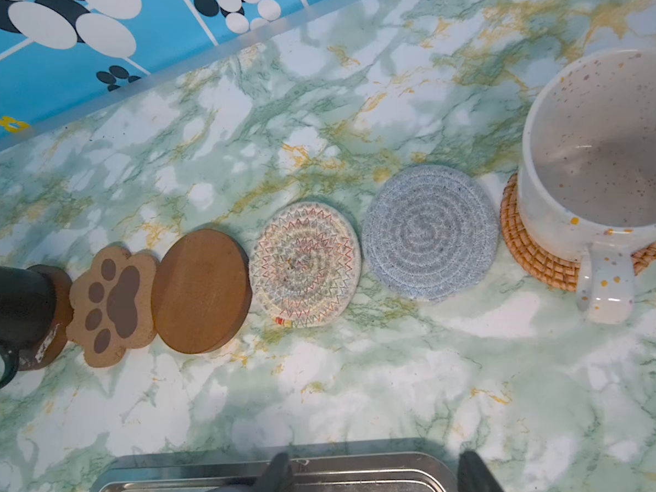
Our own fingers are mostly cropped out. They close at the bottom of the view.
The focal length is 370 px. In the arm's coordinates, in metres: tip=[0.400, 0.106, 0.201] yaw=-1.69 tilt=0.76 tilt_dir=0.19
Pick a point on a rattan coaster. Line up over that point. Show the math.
Rattan coaster: pixel (559, 272)
Spot straight below the gripper: (439, 404)
Offset right in the picture ≈ 0.088 m
Offset up in the picture ≈ 0.085 m
Picture right, in the arm's axes = (cos(yaw), sin(yaw)) = (cos(-1.69), sin(-1.69)) = (-0.119, -0.993)
Picture up, in the arm's axes = (-sin(yaw), cos(yaw)) = (0.993, -0.119)
Move = offset right × picture right + offset up × picture up = 0.088 × (-0.119, -0.993) + 0.085 × (0.993, -0.119) = (0.074, -0.097) m
Goal = tip + move = (0.400, 0.106) + (0.074, -0.097) = (0.474, 0.009) m
Length of the move = √(0.074² + (-0.097)²) = 0.122 m
Lined up already (within 0.02 m)? 0.122 ≥ 0.02, so no
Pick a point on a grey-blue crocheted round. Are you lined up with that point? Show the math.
Grey-blue crocheted round: pixel (430, 225)
Spot straight below the gripper: (439, 404)
Offset right in the picture ≈ 0.000 m
Offset up in the picture ≈ 0.126 m
Picture right, in the arm's axes = (cos(yaw), sin(yaw)) = (cos(-1.69), sin(-1.69)) = (-0.119, -0.993)
Picture up, in the arm's axes = (-sin(yaw), cos(yaw)) = (0.993, -0.119)
Move = offset right × picture right + offset up × picture up = 0.000 × (-0.119, -0.993) + 0.126 × (0.993, -0.119) = (0.125, -0.015) m
Goal = tip + move = (0.400, 0.106) + (0.125, -0.015) = (0.525, 0.091) m
Length of the move = √(0.125² + (-0.015)²) = 0.126 m
Lined up (within 0.02 m)? 0.126 ≥ 0.02, so no
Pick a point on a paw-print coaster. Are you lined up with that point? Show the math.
Paw-print coaster: pixel (111, 324)
Spot straight below the gripper: (439, 404)
Offset right in the picture ≈ -0.326 m
Offset up in the picture ≈ 0.062 m
Picture right, in the arm's axes = (cos(yaw), sin(yaw)) = (cos(-1.69), sin(-1.69)) = (-0.119, -0.993)
Picture up, in the arm's axes = (-sin(yaw), cos(yaw)) = (0.993, -0.119)
Move = offset right × picture right + offset up × picture up = -0.326 × (-0.119, -0.993) + 0.062 × (0.993, -0.119) = (0.100, 0.316) m
Goal = tip + move = (0.400, 0.106) + (0.100, 0.316) = (0.500, 0.422) m
Length of the move = √(0.100² + 0.316²) = 0.331 m
Lined up (within 0.02 m)? 0.331 ≥ 0.02, so no
